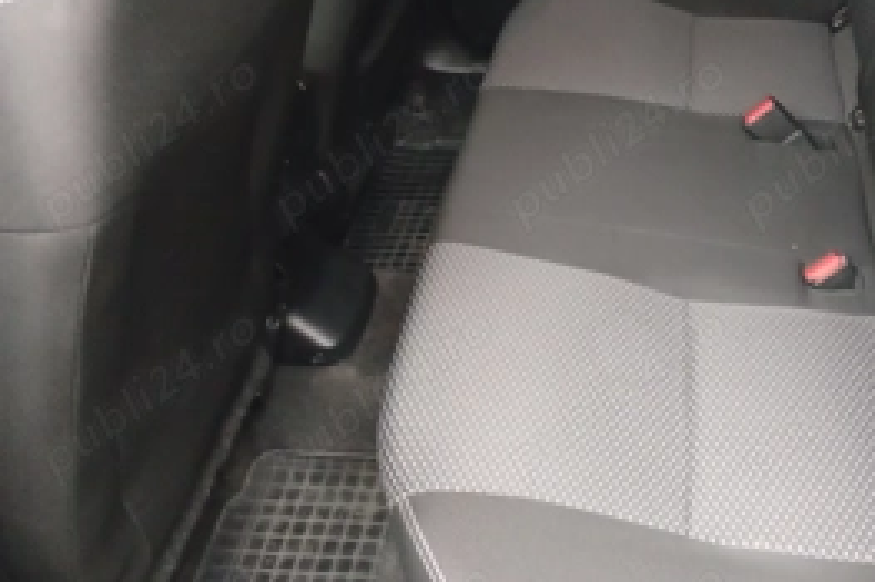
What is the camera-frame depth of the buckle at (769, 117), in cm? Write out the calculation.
Opposite edges: (753, 105), (787, 143)
Actual span parallel to the image plane ≈ 6.4 cm
Span in the image = √((787 - 753)² + (143 - 105)²) = 51 px
Focal length ≈ 1030 px
Depth = focal length · actual span / span in the image = 1030 · 6.4 / 51 = 129.3 cm
